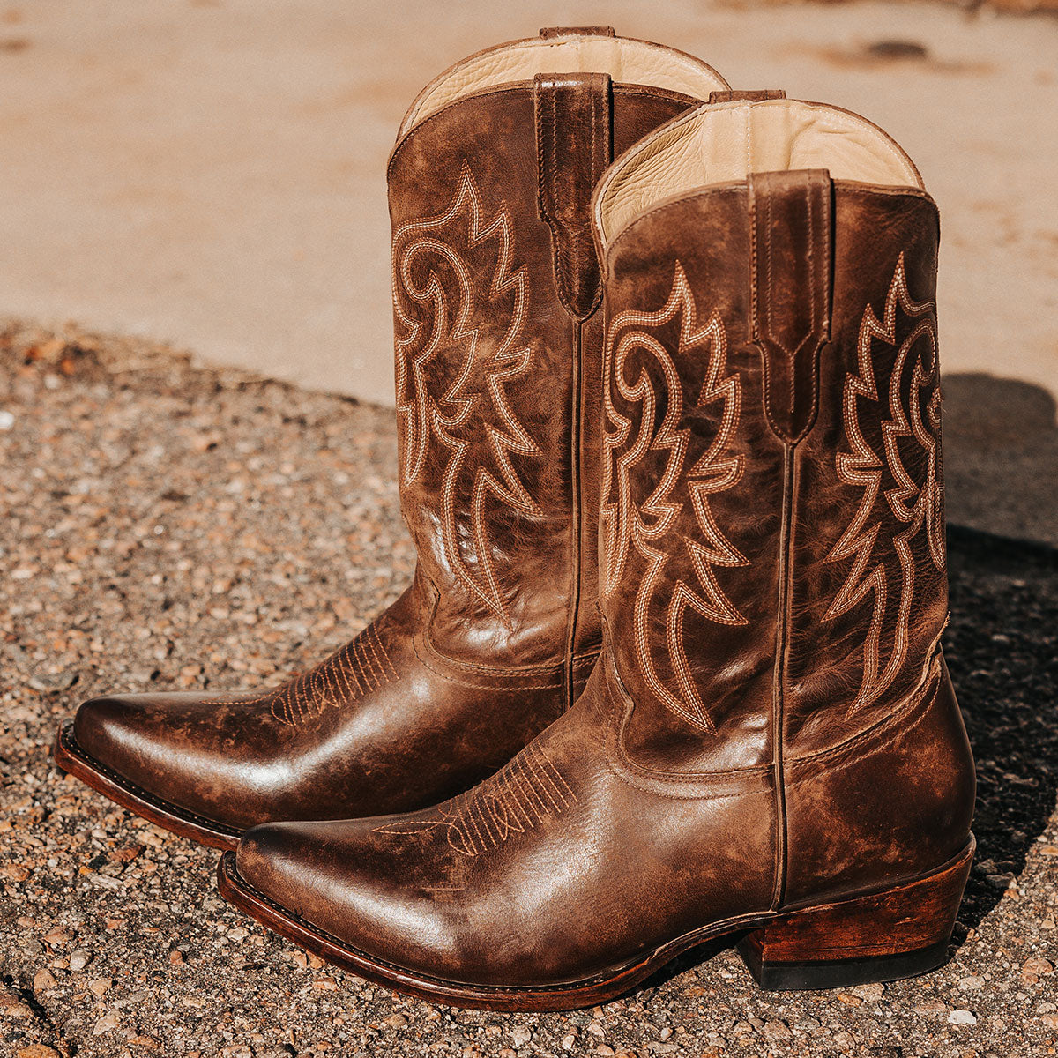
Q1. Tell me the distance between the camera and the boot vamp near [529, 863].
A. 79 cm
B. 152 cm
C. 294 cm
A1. A. 79 cm

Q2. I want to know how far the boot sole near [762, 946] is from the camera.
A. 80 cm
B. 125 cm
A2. A. 80 cm

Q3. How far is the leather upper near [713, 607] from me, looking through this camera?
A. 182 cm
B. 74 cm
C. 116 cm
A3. B. 74 cm

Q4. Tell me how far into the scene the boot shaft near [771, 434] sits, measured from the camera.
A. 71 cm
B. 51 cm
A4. A. 71 cm

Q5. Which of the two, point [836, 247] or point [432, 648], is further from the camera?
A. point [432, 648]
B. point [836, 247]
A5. A. point [432, 648]

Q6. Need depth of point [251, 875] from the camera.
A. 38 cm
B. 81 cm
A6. B. 81 cm

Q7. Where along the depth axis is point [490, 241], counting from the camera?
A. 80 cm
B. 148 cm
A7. A. 80 cm

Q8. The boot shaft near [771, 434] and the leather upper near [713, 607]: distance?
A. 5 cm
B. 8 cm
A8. B. 8 cm

